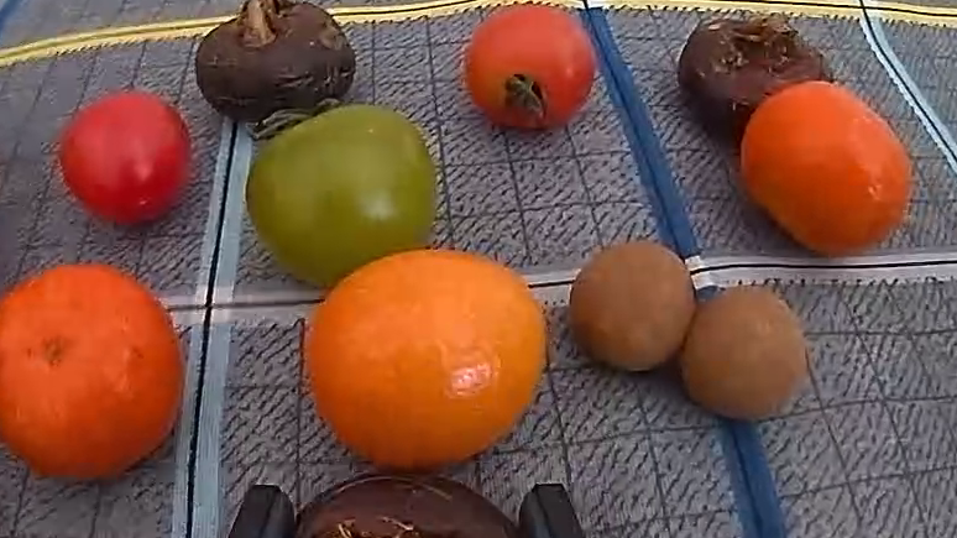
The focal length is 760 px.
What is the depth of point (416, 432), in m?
0.12
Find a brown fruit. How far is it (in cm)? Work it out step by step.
Pixel: (636, 291)
Edge pixels: (603, 362), (662, 245)
Apparent size = sqrt((662 - 603)**2 + (362 - 245)**2) = 131 px
Actual size ~ 2.5 cm
Distance = focal length * actual size / apparent size = 760 * 2.5 / 131 = 14.5 cm
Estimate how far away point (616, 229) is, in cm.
16.6
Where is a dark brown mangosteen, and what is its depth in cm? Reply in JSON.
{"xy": [278, 56], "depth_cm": 17.6}
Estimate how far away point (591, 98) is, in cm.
19.6
